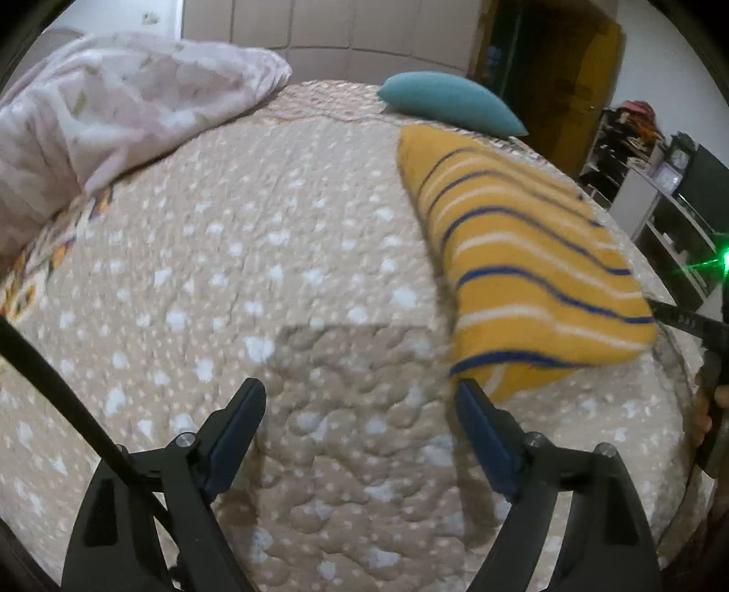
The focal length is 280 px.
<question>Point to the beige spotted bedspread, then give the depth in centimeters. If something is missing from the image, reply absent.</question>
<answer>(283, 283), 16.8 centimeters</answer>
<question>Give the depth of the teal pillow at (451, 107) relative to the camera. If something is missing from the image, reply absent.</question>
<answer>Approx. 55.5 centimeters</answer>
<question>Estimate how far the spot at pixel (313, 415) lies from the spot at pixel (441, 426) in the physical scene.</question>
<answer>Approx. 6.0 centimeters</answer>
